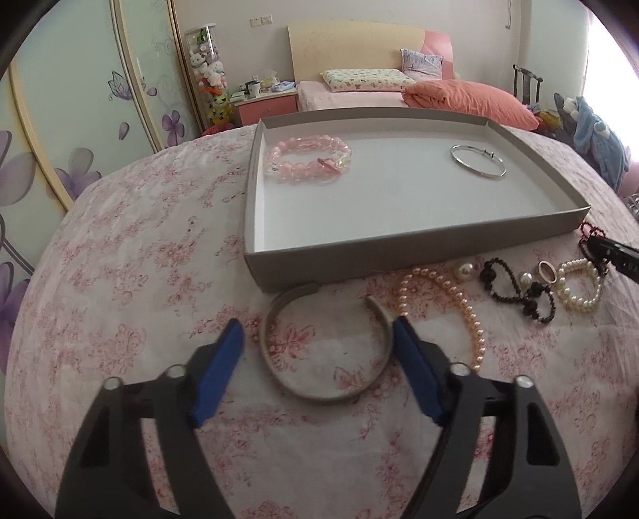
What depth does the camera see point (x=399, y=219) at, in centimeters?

The depth is 16.9cm.

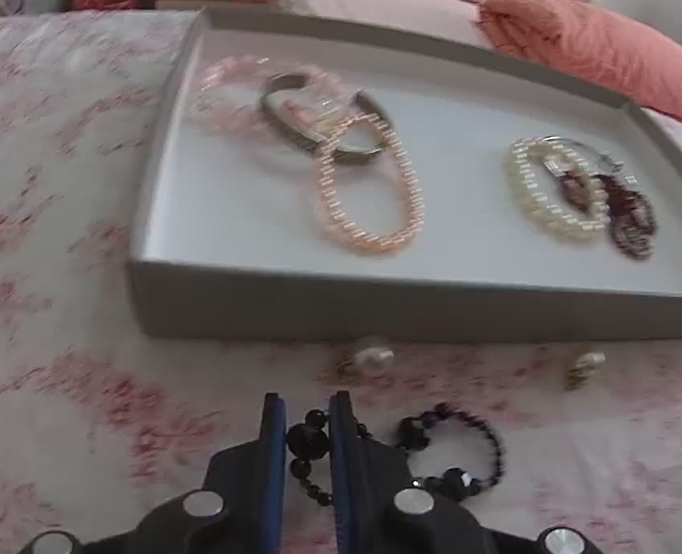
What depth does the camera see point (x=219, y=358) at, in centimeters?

The depth is 14.7cm.

